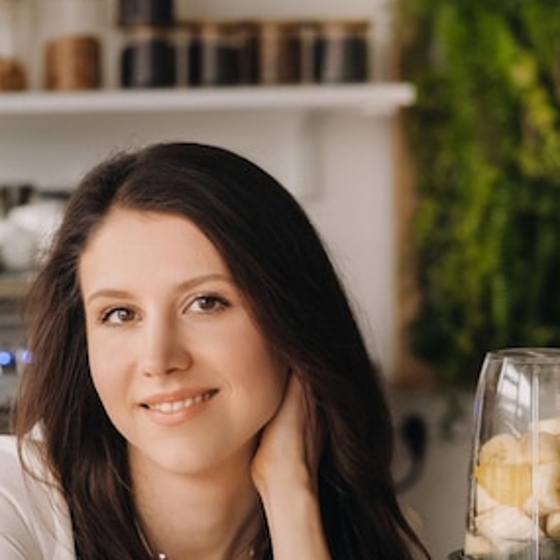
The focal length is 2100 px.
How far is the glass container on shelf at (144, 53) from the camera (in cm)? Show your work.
Opposite edges: (147, 26), (147, 88)
Physical size: about 10.3 cm
Size in pixels = 88 - 26 = 62 px
Depth = focal length * physical size / size in pixels = 2100 * 10.3 / 62 = 348.9 cm
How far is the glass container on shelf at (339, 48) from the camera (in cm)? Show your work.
Opposite edges: (342, 20), (342, 83)
Physical size: about 10.8 cm
Size in pixels = 83 - 20 = 63 px
Depth = focal length * physical size / size in pixels = 2100 * 10.8 / 63 = 360.0 cm
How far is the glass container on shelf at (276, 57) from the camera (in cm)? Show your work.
Opposite edges: (279, 21), (279, 84)
Physical size: about 10.8 cm
Size in pixels = 84 - 21 = 63 px
Depth = focal length * physical size / size in pixels = 2100 * 10.8 / 63 = 360.0 cm
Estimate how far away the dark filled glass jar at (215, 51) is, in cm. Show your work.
Opposite edges: (214, 22), (214, 87)
Physical size: about 10.9 cm
Size in pixels = 87 - 22 = 65 px
Depth = focal length * physical size / size in pixels = 2100 * 10.9 / 65 = 352.2 cm
